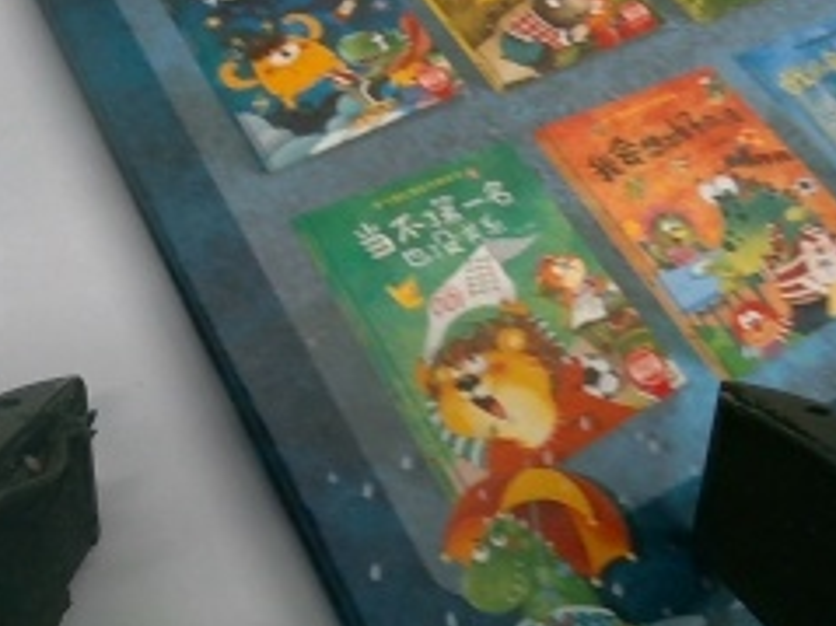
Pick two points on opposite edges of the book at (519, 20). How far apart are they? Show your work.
Actual span ≈ 4.5 cm
Endpoints: (442, 20), (659, 20)
Span in pixels = 659 − 442 = 217 px
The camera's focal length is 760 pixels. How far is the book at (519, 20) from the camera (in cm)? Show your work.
Depth = focal length × actual span / span in pixels = 760 × 4.5 / 217 = 15.8 cm
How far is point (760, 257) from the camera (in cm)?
13.0
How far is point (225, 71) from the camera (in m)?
0.134
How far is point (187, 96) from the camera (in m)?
0.131
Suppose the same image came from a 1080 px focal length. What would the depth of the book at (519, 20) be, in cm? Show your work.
Depth = focal length × actual span / span in pixels = 1080 × 4.5 / 217 = 22.4 cm
